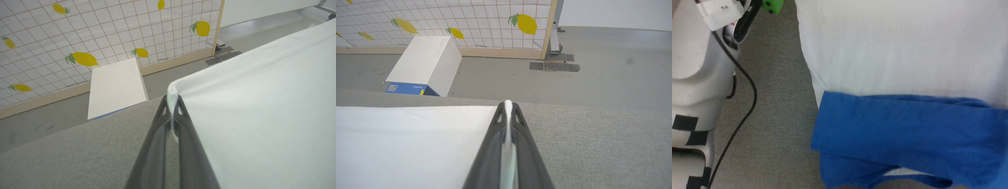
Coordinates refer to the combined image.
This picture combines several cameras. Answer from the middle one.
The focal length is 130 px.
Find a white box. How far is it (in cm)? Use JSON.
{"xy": [425, 65], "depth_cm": 56.8}
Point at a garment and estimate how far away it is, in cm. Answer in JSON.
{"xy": [409, 141], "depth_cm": 18.1}
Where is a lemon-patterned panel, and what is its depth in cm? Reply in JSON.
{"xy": [466, 21], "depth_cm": 55.4}
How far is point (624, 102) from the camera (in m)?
0.524
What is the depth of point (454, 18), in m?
0.554
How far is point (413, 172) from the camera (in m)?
0.158
